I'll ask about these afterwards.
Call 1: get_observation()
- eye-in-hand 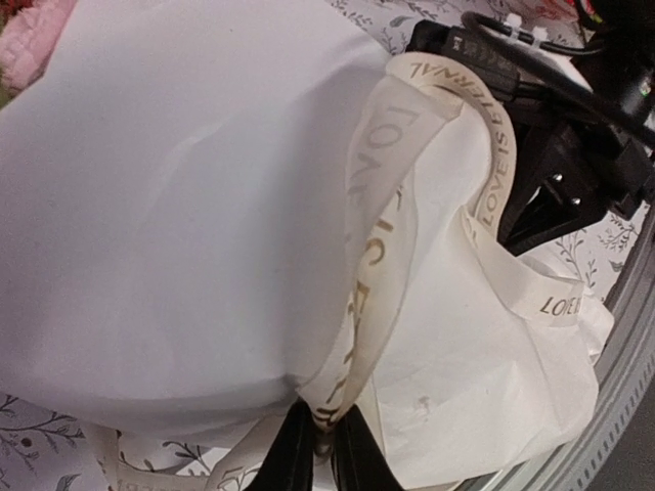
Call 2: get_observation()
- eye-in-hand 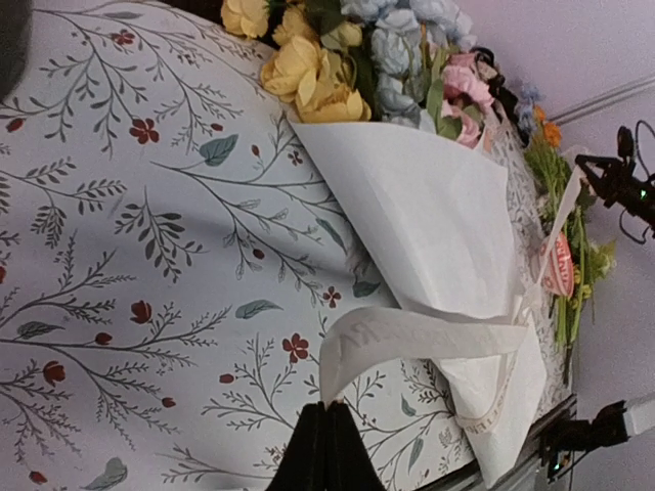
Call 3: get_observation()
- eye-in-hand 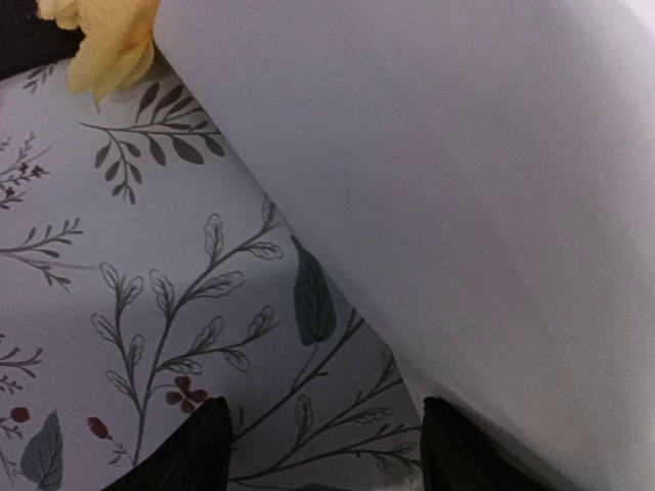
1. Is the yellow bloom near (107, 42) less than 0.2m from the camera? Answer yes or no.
Yes.
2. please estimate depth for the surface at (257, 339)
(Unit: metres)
0.104
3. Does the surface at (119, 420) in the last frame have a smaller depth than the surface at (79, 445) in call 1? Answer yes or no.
Yes.
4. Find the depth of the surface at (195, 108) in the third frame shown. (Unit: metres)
0.113
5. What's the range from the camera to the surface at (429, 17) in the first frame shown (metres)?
0.221
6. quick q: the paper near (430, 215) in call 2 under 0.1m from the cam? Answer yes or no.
No.
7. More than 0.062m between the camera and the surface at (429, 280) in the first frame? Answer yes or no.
Yes.
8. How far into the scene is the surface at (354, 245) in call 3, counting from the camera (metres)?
0.087
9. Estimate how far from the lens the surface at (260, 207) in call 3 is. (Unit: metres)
0.113
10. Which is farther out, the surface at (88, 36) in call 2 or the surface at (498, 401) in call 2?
surface at (498, 401) in call 2
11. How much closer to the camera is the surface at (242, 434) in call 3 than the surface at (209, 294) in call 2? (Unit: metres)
0.091
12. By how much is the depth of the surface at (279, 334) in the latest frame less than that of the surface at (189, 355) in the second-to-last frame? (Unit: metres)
0.065
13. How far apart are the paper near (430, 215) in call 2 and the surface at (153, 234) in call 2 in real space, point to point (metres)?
0.180
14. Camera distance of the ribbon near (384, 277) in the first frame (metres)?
0.090
